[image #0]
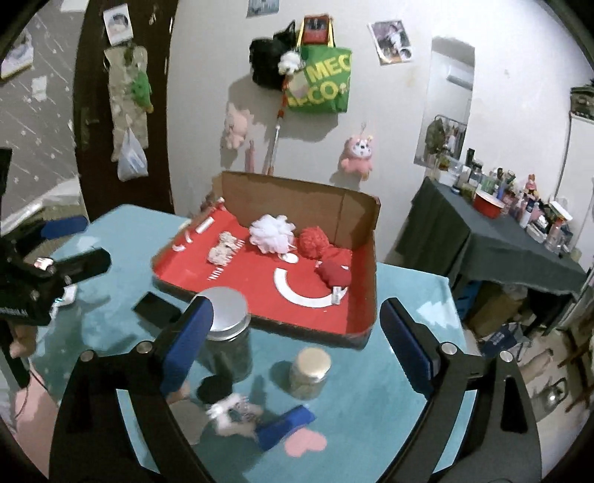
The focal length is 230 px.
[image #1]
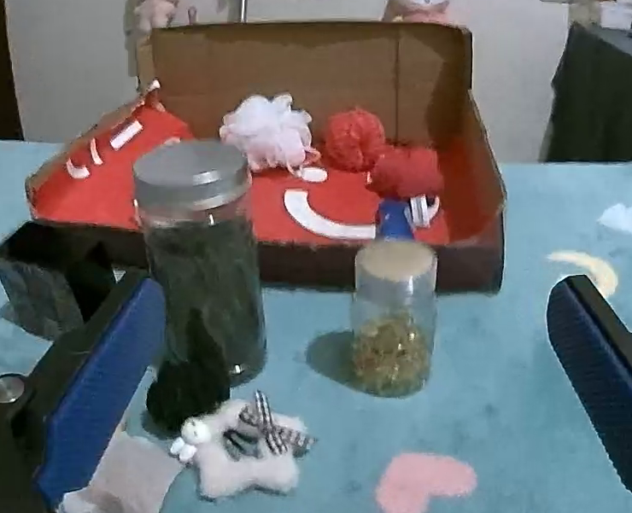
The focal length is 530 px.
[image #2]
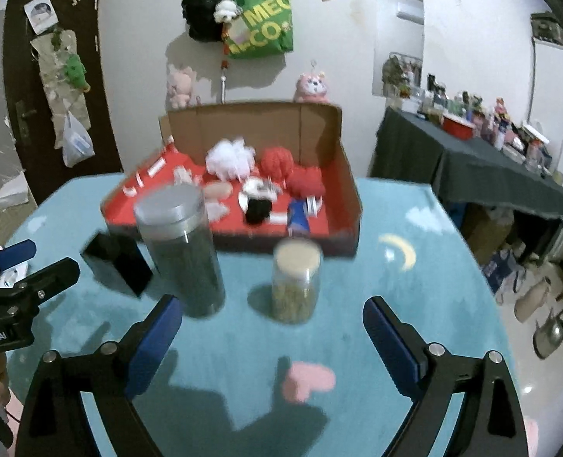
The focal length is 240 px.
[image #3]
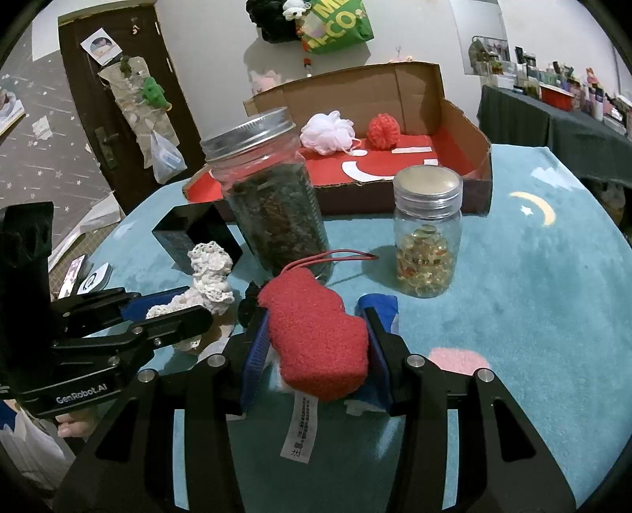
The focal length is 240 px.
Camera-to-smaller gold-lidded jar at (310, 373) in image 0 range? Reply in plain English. Roughly 19.7 cm from the viewpoint.
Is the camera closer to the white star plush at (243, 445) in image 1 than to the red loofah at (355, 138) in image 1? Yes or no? Yes
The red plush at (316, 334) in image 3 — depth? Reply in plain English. It's 9.5 cm away.
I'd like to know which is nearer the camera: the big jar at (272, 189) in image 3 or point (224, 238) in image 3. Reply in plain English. The big jar at (272, 189) in image 3 is nearer the lens.
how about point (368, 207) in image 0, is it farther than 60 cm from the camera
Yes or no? No
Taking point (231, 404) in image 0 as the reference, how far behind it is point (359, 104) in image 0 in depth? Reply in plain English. Approximately 88.3 cm.
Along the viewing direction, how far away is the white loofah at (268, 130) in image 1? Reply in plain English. Somewhere near 49.4 cm.
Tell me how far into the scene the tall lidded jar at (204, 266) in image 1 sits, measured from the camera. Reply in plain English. 24.7 cm, roughly.
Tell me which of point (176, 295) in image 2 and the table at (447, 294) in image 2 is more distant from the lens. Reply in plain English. My answer is the table at (447, 294) in image 2.
